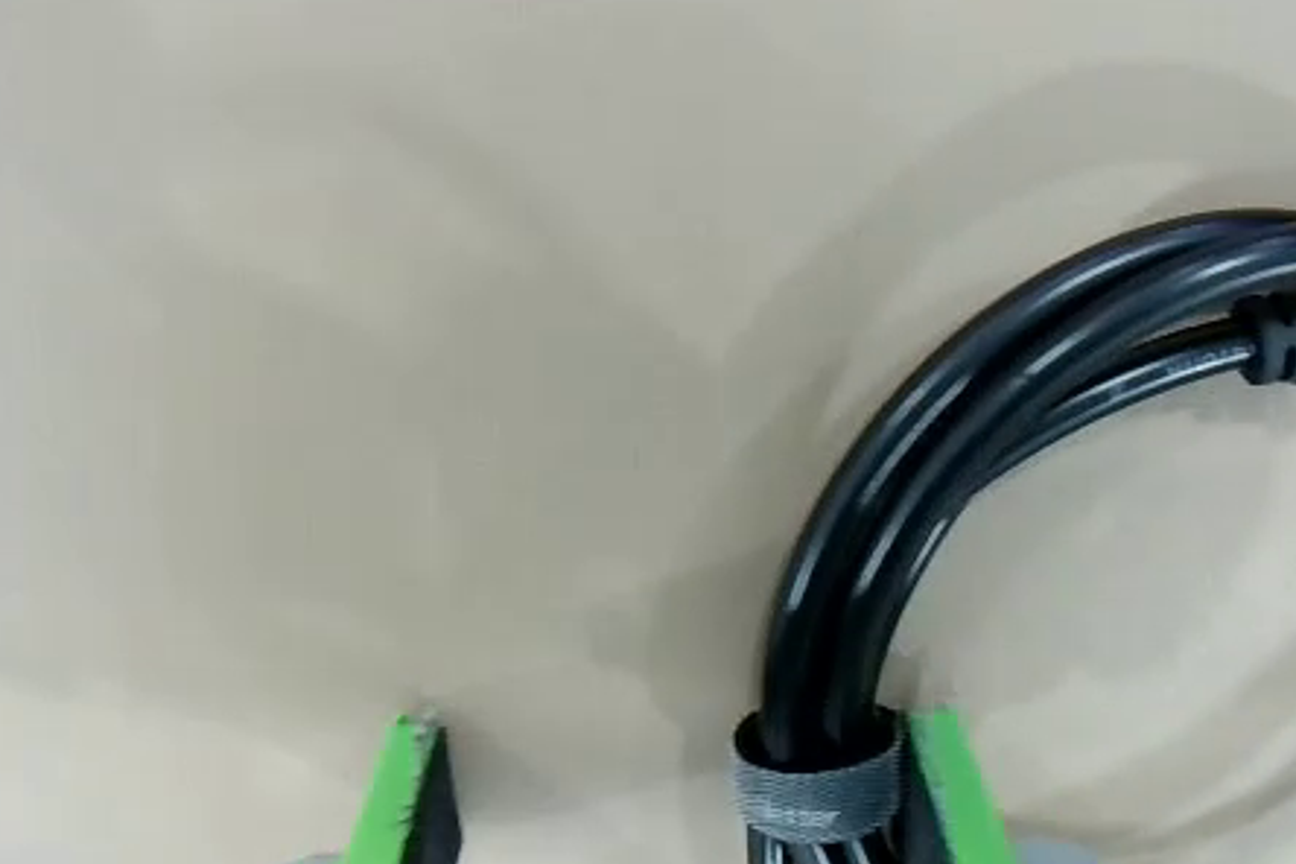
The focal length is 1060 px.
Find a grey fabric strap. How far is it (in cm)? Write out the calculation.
Position in the image: (804, 807)
Edges: (735, 802), (898, 786)
Span in the image = √((898 - 735)² + (802 - 786)²) = 164 px
Real span ≈ 2.2 cm
Distance = focal length · real span / span in the image = 1060 · 2.2 / 164 = 14.2 cm
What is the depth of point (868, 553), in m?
0.124
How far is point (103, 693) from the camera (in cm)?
14.4
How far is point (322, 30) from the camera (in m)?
0.112
